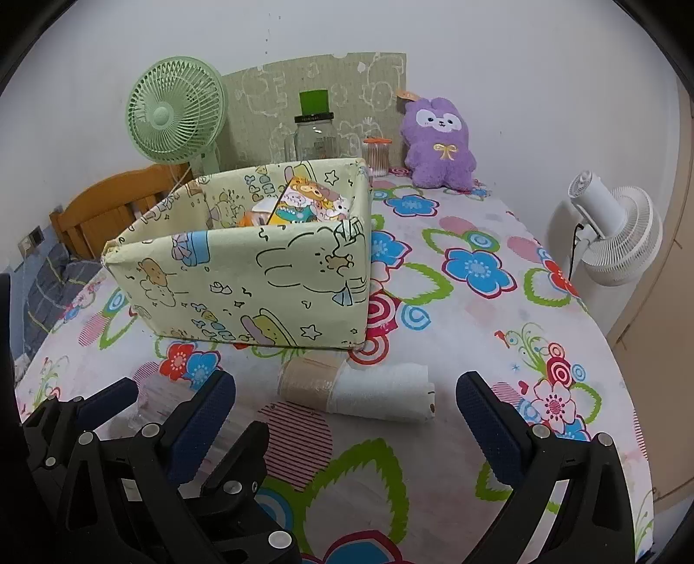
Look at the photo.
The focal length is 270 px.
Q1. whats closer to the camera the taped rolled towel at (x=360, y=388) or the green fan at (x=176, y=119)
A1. The taped rolled towel.

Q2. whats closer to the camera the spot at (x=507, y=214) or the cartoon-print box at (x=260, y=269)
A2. The cartoon-print box at (x=260, y=269).

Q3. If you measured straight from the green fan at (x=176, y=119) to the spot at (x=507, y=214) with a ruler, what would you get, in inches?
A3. Roughly 22.4 in.

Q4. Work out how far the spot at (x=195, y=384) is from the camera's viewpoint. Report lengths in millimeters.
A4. Roughly 170 mm.

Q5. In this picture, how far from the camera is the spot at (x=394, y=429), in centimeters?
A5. Roughly 14.1 cm.

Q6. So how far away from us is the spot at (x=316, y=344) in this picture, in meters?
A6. Roughly 0.180 m.

